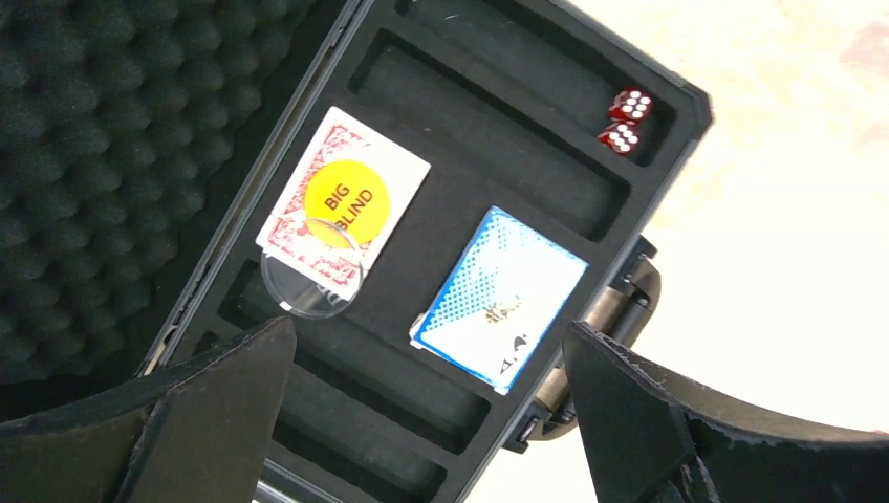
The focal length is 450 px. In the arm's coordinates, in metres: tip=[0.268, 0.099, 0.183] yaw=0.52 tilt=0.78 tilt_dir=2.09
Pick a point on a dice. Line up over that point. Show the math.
Dice: at (619, 136)
Going straight down, the gripper lands at: (436, 282)
Error right in the image ≈ 0.107 m
Error up in the image ≈ 0.087 m
Image right, in the arm's axes = (cos(yaw), sin(yaw)) = (cos(0.52), sin(0.52)) = (0.868, 0.497)
Image up, in the arm's axes = (-sin(yaw), cos(yaw)) = (-0.497, 0.868)
Move = error right * image right + error up * image up = 0.107 * (0.868, 0.497) + 0.087 * (-0.497, 0.868) = (0.050, 0.129) m
New position = tip + move = (0.268, 0.099) + (0.050, 0.129) = (0.318, 0.228) m
Length of the move = sqrt(0.050^2 + 0.129^2) = 0.138 m
Already lined up (within 0.02 m)? 0.138 >= 0.02, so no
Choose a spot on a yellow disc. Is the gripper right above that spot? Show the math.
Yellow disc: at (347, 196)
Going straight down, the gripper lands at: (436, 282)
Error right in the image ≈ -0.050 m
Error up in the image ≈ 0.049 m
Image right, in the arm's axes = (cos(yaw), sin(yaw)) = (cos(0.52), sin(0.52)) = (0.868, 0.497)
Image up, in the arm's axes = (-sin(yaw), cos(yaw)) = (-0.497, 0.868)
Move = error right * image right + error up * image up = -0.050 * (0.868, 0.497) + 0.049 * (-0.497, 0.868) = (-0.068, 0.018) m
New position = tip + move = (0.268, 0.099) + (-0.068, 0.018) = (0.200, 0.117) m
Length of the move = sqrt((-0.068)^2 + 0.018^2) = 0.070 m
Lined up (within 0.02 m)? 0.070 >= 0.02, so no
